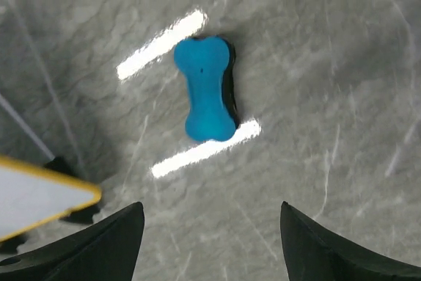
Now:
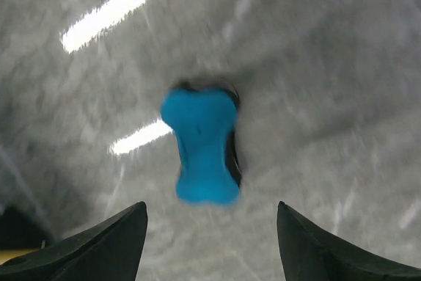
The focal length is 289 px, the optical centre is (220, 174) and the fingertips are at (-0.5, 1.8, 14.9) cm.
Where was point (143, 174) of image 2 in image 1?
[162, 123]
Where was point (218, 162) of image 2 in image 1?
[217, 101]
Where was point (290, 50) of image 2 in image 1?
[273, 8]
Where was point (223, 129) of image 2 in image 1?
[221, 69]
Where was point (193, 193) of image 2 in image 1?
[199, 131]
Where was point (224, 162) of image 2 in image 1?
[221, 99]
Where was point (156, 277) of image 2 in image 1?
[171, 233]
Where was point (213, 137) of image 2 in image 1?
[213, 78]
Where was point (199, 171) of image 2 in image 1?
[203, 109]
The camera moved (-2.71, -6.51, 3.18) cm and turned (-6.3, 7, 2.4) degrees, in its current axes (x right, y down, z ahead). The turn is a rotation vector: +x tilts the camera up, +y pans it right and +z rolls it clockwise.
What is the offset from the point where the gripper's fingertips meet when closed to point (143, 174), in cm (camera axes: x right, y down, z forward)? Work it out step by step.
In image 1: (162, 123)
Lens distortion: small
With the camera's turn undone = (162, 123) rotated by (6.3, -7, -2.4) degrees = (119, 90)
Shift in y = 90 − 174 = -84 px
Pixels from centre = 90 − 174 = -84 px
Depth = (focal length × move down − pixels from centre × move ahead) / shift = (289 × (-6.51) − (-84) × 3.18) / (-84) = (-1881.39 − (-267.12)) / (-84) = -1614.27 / (-84) = 19.2 cm
Right of the camera = (x − centre x) × depth / focal length = (143 − 220) × 19.2 / 289 = -5.1 cm
Down from the camera = (y − centre y) × depth / focal length = (174 − 174) × 19.2 / 289 = 0.0 cm
Offset = (right, down, depth) − fingertips = (-5.1, 0.0, 19.2) − (-0.5, 1.8, 14.9) = (-4.6, -1.8, 4.3) cm
Would closing now pinch that exact spot? no
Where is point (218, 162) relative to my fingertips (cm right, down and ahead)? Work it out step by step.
In image 1: (217, 101)
Lens distortion: small
With the camera's turn undone = (217, 101) rotated by (6.3, -7, -2.4) degrees = (177, 66)
Shift in y = 66 − 162 = -96 px
Pixels from centre = 66 − 174 = -108 px
Depth = (focal length × move down − pixels from centre × move ahead) / shift = (289 × (-6.51) − (-108) × 3.18) / (-96) = (-1881.39 − (-343.44)) / (-96) = -1537.95 / (-96) = 16.0 cm
Right of the camera = (x − centre x) × depth / focal length = (218 − 220) × 16.0 / 289 = -0.1 cm
Down from the camera = (y − centre y) × depth / focal length = (162 − 174) × 16.0 / 289 = -0.7 cm
Offset = (right, down, depth) − fingertips = (-0.1, -0.7, 16.0) − (-0.5, 1.8, 14.9) = (0.4, -2.5, 1.1) cm
Would closing now pinch that exact spot? no
